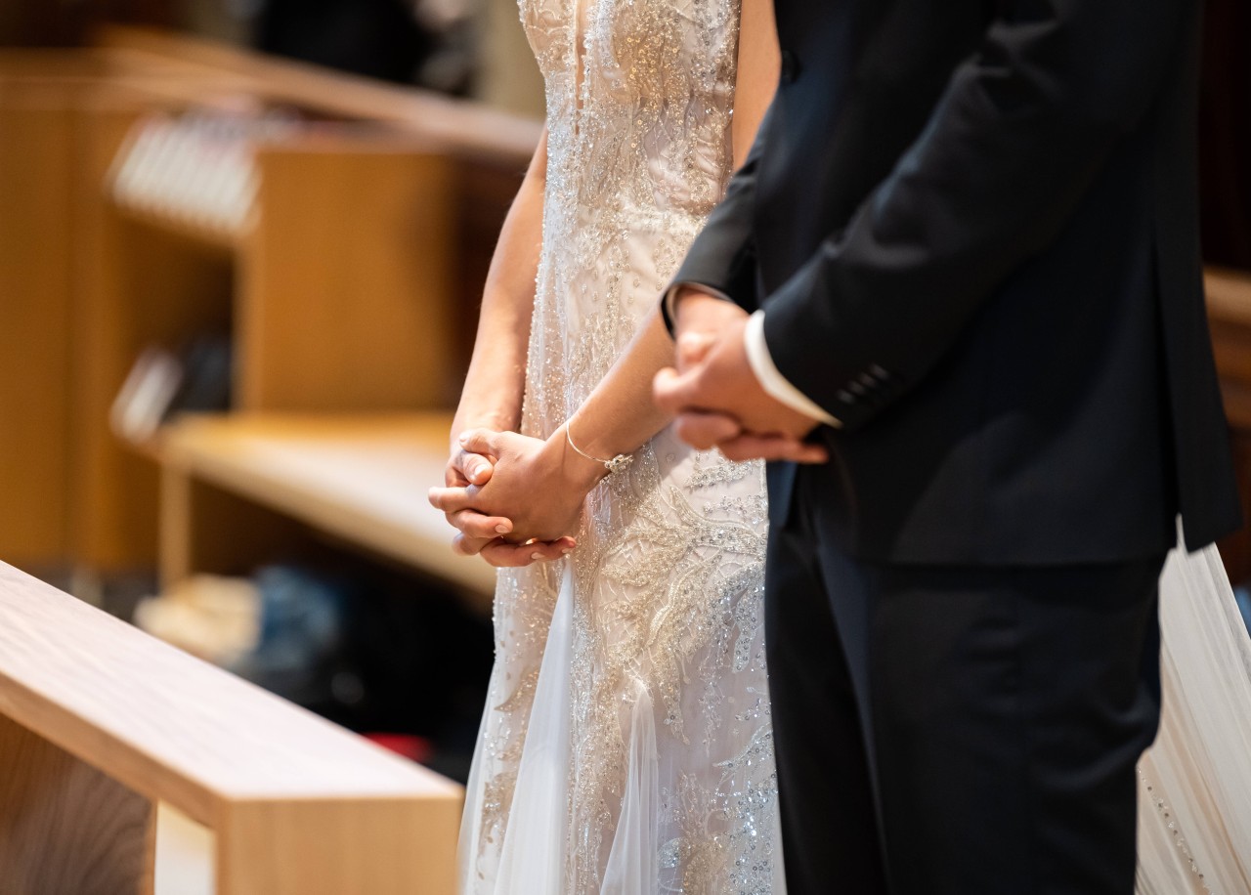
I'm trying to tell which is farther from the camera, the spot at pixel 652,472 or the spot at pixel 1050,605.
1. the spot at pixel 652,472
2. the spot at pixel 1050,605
1.
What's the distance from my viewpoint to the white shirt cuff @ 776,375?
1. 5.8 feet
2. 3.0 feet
1.
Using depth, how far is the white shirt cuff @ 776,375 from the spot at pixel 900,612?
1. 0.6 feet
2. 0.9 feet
1.
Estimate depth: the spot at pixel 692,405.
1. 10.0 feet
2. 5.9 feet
2.
